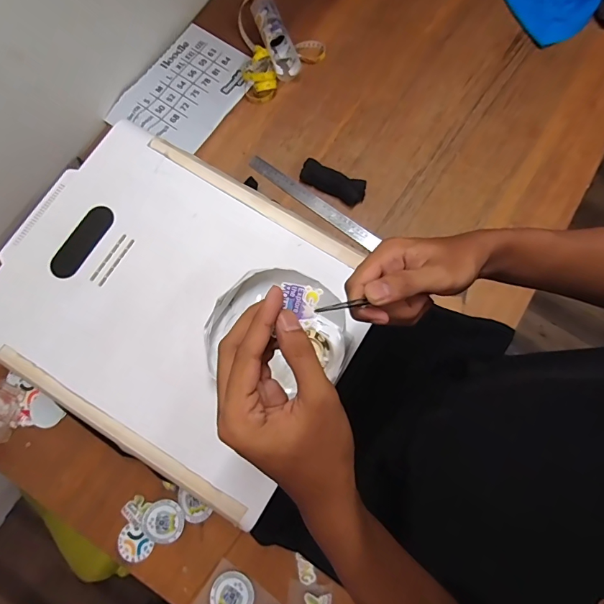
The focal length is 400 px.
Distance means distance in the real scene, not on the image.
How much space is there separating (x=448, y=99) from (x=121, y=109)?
0.68 metres

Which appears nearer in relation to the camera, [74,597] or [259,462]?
[259,462]

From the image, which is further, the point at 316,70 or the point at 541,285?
the point at 316,70

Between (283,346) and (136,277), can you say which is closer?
(283,346)

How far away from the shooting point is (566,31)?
34.51 inches

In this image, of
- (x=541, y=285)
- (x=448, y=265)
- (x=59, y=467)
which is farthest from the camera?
(x=59, y=467)

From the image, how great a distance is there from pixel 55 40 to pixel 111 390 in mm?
910

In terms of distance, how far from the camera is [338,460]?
25.4cm

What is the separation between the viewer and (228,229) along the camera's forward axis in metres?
0.60

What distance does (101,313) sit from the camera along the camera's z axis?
57.6 centimetres

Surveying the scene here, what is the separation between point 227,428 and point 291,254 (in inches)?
15.04

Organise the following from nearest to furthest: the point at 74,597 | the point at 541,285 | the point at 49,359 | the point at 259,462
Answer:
the point at 259,462
the point at 541,285
the point at 49,359
the point at 74,597

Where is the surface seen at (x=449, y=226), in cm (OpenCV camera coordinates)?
(28.7, -14.7, 78.3)

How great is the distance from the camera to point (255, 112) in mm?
839

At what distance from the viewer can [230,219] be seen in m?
0.60

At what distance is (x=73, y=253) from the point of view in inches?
23.35

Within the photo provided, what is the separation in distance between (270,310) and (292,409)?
65 mm

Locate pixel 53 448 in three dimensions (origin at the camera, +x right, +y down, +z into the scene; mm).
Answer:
(-430, 253, 697)

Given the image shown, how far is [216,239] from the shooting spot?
59.6 centimetres

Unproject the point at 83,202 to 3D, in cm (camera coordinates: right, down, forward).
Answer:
(-33.1, -15.1, 61.0)

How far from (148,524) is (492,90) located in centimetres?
105.0

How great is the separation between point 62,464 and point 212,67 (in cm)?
83.2

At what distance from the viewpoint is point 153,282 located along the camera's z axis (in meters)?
0.58
